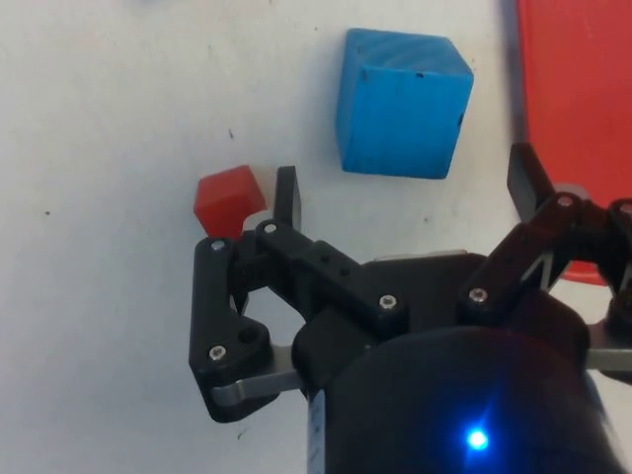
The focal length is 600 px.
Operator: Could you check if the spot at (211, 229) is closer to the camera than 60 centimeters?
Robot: Yes
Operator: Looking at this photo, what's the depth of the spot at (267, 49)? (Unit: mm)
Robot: Approx. 288 millimeters
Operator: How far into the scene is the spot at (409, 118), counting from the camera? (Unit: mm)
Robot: Approx. 258 millimeters
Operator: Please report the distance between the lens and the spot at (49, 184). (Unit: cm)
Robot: Approx. 32.6 centimeters
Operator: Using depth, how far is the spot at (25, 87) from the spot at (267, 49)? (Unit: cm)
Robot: Approx. 11.9 centimeters
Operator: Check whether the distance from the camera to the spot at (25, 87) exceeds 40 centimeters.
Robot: No
